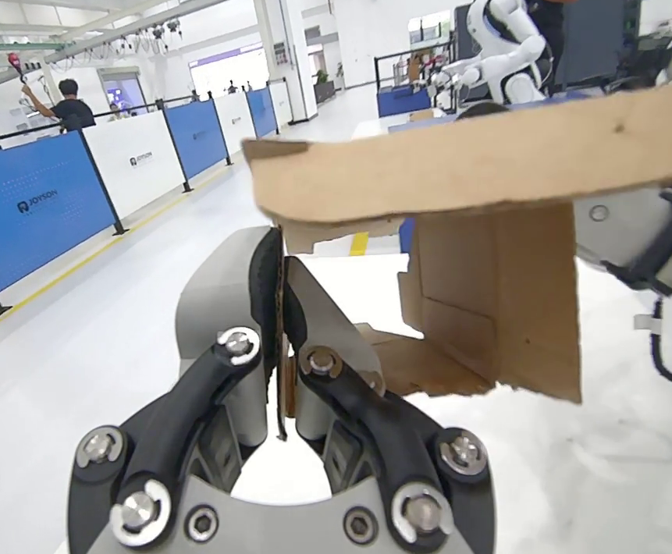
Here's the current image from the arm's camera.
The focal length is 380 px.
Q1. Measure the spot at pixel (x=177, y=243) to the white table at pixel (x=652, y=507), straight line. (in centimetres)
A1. About 295.4 centimetres apart.

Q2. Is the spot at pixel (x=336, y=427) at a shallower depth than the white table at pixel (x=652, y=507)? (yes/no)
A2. yes

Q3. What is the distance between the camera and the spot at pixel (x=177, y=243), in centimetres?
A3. Its depth is about 281.5 centimetres.

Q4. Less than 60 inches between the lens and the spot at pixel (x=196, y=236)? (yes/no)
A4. no

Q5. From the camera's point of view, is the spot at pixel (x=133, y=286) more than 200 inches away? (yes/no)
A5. no

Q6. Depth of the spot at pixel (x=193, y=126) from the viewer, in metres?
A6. 4.452 metres.

